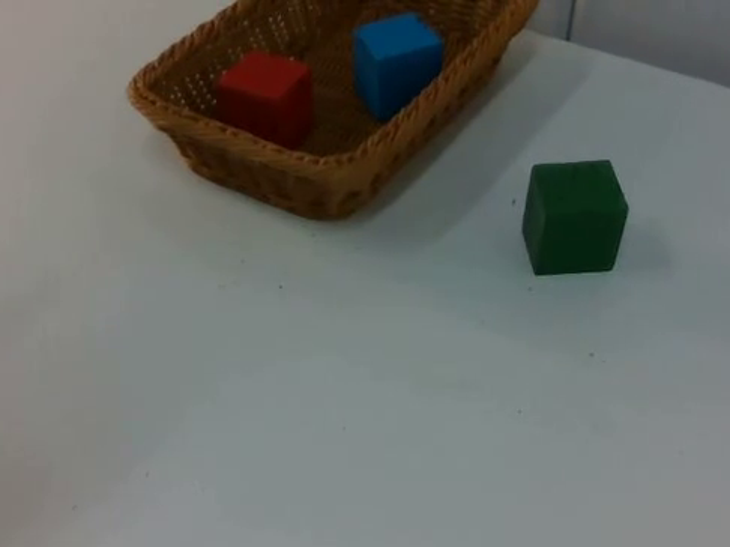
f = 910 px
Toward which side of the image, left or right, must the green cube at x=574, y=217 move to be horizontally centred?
Left
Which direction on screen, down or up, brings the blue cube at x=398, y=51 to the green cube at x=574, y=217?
Down
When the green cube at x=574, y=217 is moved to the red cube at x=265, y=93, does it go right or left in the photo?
Left
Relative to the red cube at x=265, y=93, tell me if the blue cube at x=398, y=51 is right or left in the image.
Right
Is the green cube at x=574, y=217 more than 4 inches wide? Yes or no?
No
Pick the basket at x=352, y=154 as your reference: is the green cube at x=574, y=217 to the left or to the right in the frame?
Right
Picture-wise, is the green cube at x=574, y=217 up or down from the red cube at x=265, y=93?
Down
